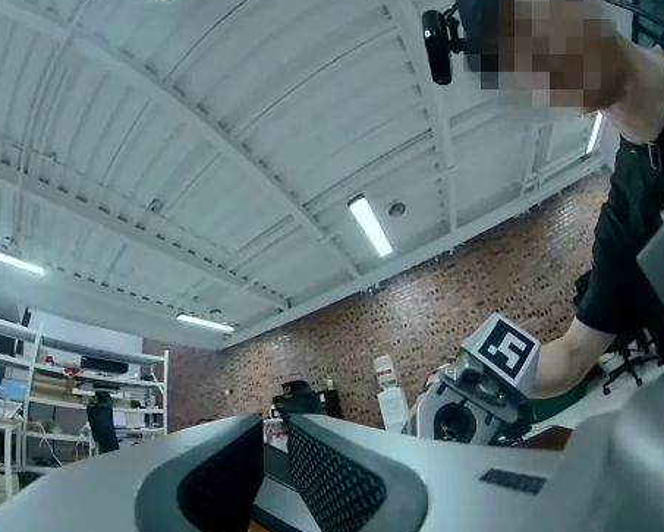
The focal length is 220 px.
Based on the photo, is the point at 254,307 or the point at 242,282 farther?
the point at 254,307

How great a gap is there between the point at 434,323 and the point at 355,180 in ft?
7.131

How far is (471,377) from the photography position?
20.0 centimetres

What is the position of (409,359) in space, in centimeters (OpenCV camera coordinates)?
(114.4, 128.6, 296.2)

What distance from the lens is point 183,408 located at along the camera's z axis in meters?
4.239

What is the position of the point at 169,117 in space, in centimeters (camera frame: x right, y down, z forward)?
(-117.7, -123.2, 132.0)

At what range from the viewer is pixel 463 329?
2.860 metres

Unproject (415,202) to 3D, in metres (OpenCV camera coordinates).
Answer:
(1.125, -0.855, 3.005)

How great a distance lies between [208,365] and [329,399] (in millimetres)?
3467

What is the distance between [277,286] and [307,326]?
89.7 cm

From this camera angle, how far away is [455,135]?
225.0 cm

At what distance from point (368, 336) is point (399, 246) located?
1.538 m

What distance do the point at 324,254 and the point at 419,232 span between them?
5.089 feet

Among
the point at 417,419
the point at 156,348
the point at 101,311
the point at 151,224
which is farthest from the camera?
the point at 156,348

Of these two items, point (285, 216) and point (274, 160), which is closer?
point (274, 160)

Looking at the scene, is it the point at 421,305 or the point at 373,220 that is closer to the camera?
the point at 373,220

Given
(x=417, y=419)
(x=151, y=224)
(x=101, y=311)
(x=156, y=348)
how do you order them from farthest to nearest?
(x=156, y=348), (x=101, y=311), (x=151, y=224), (x=417, y=419)

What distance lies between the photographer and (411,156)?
2.374 m

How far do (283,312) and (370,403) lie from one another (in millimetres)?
2298

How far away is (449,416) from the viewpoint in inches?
7.67

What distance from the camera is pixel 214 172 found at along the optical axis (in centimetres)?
184.5

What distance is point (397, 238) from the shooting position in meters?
3.550

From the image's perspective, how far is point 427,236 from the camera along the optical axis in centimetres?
359.8
